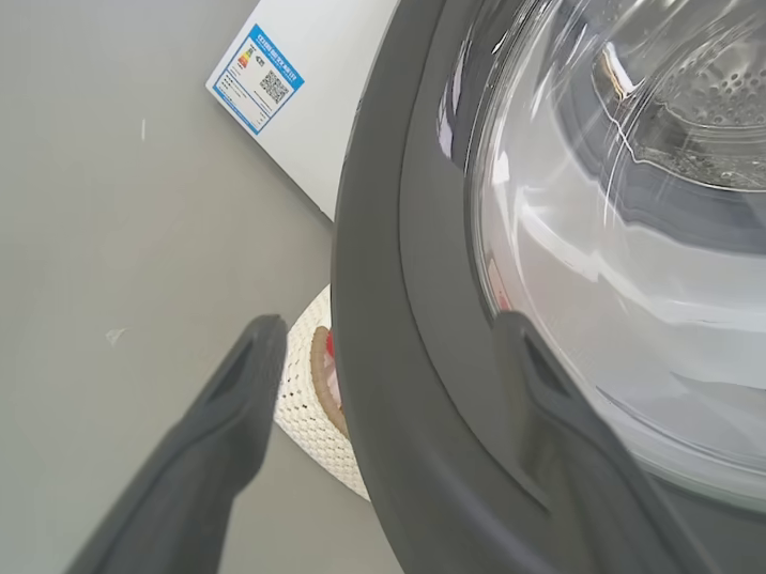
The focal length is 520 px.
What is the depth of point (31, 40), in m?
0.504
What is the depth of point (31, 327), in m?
0.435
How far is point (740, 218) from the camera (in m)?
0.456
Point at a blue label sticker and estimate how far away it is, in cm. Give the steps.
Position in the image: (257, 78)
Edge pixels: (231, 60), (284, 104)
Size in the image = √((284 - 231)² + (104 - 60)²) = 69 px
Actual size ≈ 7.2 cm
Depth = focal length × actual size / size in the image = 520 × 7.2 / 69 = 54.3 cm
